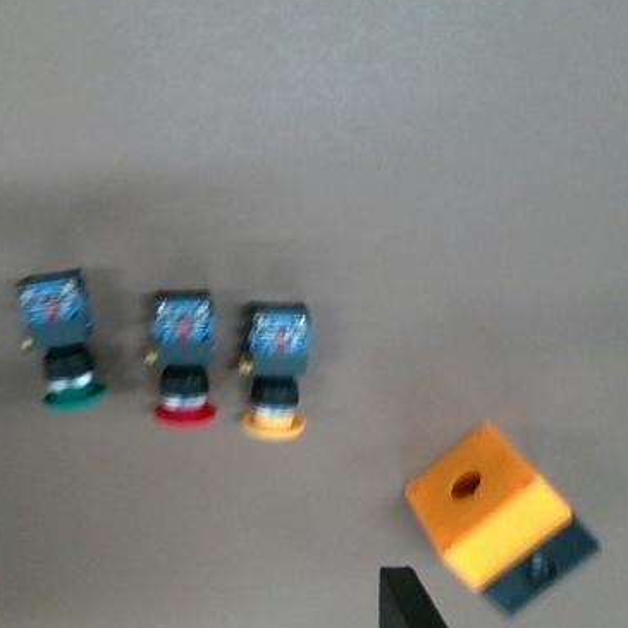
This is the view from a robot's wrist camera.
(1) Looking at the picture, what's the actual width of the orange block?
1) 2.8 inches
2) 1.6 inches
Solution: 1)
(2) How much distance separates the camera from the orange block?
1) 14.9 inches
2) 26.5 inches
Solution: 1)
